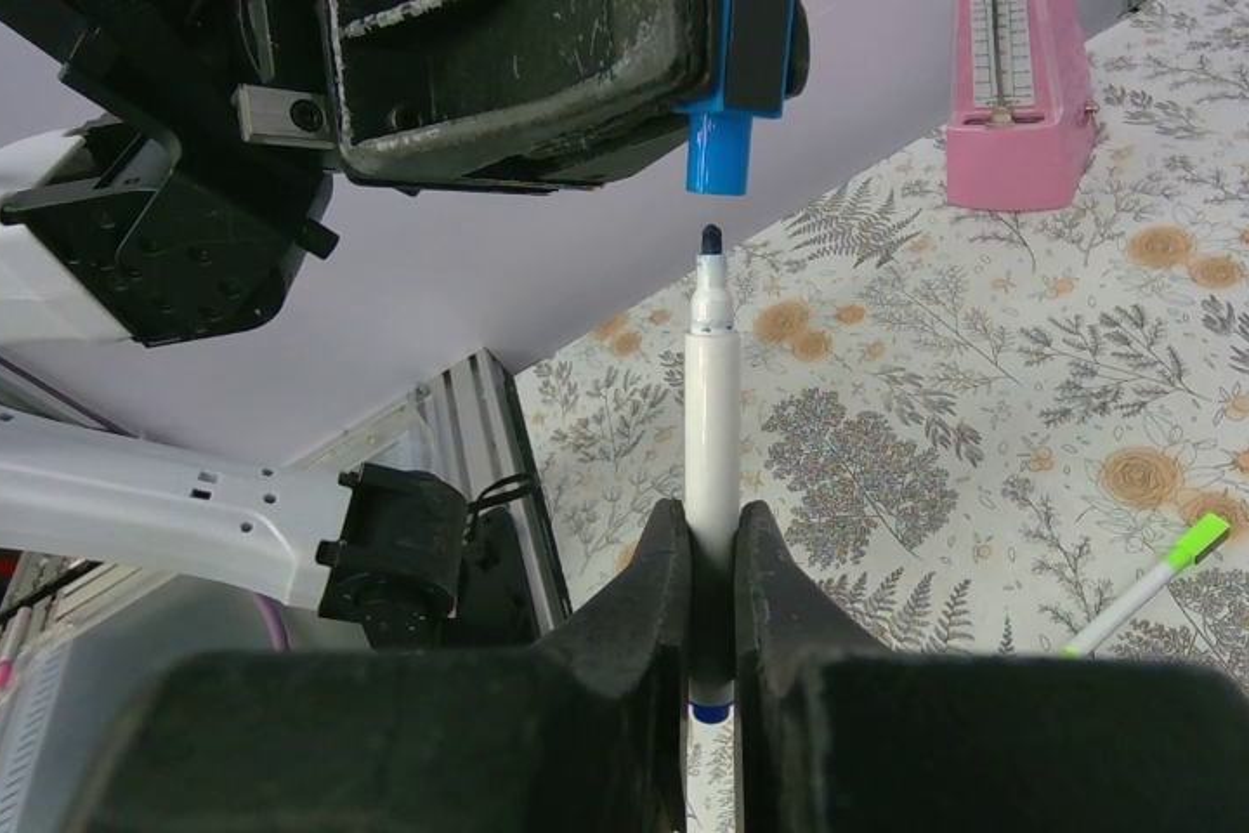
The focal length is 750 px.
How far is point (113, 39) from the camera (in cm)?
19.9
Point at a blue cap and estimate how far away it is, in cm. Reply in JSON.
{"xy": [719, 160], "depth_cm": 10.7}
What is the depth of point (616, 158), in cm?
14.4
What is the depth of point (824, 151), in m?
0.713
